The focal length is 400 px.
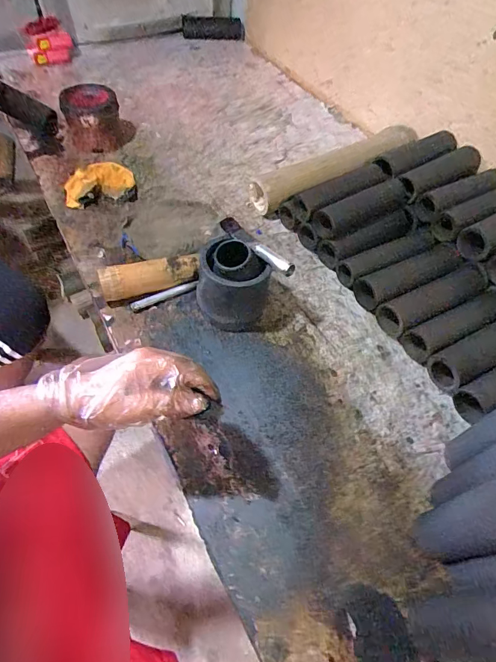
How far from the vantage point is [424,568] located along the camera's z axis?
0.434 meters

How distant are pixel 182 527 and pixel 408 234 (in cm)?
79.3

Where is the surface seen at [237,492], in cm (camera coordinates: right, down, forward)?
(-1.3, 19.4, 47.1)

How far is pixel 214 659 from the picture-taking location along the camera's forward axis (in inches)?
30.66

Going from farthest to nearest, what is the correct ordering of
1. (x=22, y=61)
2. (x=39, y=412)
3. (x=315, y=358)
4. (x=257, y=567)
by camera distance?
(x=22, y=61) > (x=315, y=358) > (x=257, y=567) > (x=39, y=412)

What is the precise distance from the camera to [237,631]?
80.5cm

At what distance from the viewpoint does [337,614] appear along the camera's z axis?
0.409 metres

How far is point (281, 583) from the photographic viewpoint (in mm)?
420

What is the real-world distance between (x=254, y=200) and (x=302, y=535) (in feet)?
1.897

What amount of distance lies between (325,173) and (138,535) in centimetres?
87.9

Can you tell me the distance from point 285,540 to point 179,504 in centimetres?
57.7

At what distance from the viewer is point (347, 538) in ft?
1.480

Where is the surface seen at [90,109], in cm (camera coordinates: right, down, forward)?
(-31.1, -43.6, 78.6)

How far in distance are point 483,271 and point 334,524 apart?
17.67 inches

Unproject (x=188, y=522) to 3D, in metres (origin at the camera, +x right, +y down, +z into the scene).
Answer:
(-0.140, 0.452, 0.921)

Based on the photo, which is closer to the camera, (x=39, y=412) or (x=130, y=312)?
(x=39, y=412)

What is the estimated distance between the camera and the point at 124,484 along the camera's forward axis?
98.0 cm

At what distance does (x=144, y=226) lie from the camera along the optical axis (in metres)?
0.696

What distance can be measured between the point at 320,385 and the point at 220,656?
25.15 inches

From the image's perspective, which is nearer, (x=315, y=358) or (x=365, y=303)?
(x=315, y=358)

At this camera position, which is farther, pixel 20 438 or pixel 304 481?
pixel 304 481

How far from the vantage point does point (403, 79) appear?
0.854 meters

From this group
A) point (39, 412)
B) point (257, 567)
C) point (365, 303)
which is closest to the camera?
point (39, 412)
